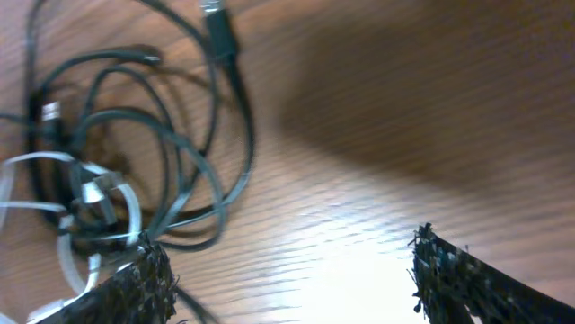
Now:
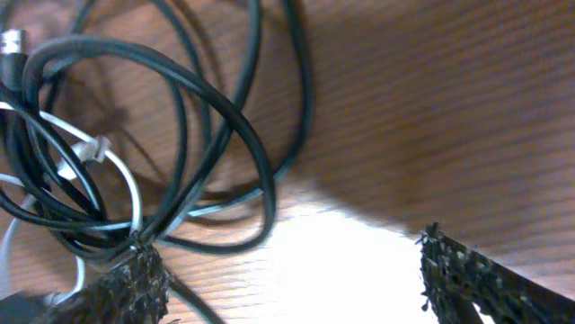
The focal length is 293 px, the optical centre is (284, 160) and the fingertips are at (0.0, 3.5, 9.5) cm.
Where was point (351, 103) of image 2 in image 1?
[280, 145]
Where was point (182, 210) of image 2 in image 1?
[166, 220]
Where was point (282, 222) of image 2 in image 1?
[231, 230]
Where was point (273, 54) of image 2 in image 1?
[227, 114]
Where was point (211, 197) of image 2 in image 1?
[184, 215]
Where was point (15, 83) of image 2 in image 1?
[57, 139]
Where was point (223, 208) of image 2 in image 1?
[191, 222]
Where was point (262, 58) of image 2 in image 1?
[219, 117]
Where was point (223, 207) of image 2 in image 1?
[191, 221]
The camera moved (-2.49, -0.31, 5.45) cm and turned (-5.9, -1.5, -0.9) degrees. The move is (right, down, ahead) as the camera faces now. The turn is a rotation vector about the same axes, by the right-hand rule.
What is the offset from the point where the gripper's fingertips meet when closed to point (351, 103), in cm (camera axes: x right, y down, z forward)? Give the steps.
In image 1: (280, 145)
Lens distortion: small
With the camera's turn undone = (280, 145) rotated by (5.9, 1.5, 0.9) degrees = (288, 114)
Parallax in x = 288 - 351 = -63 px
Pixels from centre = 288 - 284 = 4 px
Depth = (focal length * move right - pixels from centre * move ahead) / parallax = (293 * (-2.49) - 4 * 5.45) / (-63) = (-729.57 - 21.8) / (-63) = -751.37 / (-63) = 11.9 cm
Right of the camera = (x - centre x) * depth / focal length = (351 - 284) * 11.9 / 293 = 2.7 cm
Down from the camera = (y - centre y) * depth / focal length = (103 - 160) * 11.9 / 293 = -2.3 cm
Offset = (right, down, depth) - fingertips = (2.7, -2.3, 11.9) - (0.0, 3.5, 9.5) = (2.7, -5.8, 2.4) cm
Would closing now pinch that exact spot? no
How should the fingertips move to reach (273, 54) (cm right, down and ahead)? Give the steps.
In image 1: (227, 114)
Lens distortion: small
With the camera's turn undone = (227, 114) rotated by (5.9, 1.5, 0.9) degrees = (235, 82)
Parallax in x = 235 - 273 = -38 px
Pixels from centre = 235 - 284 = -49 px
Depth = (focal length * move right - pixels from centre * move ahead) / parallax = (293 * (-2.49) - (-49) * 5.45) / (-38) = (-729.57 - (-267.05)) / (-38) = -462.52 / (-38) = 12.2 cm
Right of the camera = (x - centre x) * depth / focal length = (273 - 284) * 12.2 / 293 = -0.5 cm
Down from the camera = (y - centre y) * depth / focal length = (54 - 160) * 12.2 / 293 = -4.4 cm
Offset = (right, down, depth) - fingertips = (-0.5, -4.4, 12.2) - (0.0, 3.5, 9.5) = (-0.5, -7.9, 2.7) cm
Would closing now pinch that exact spot? no
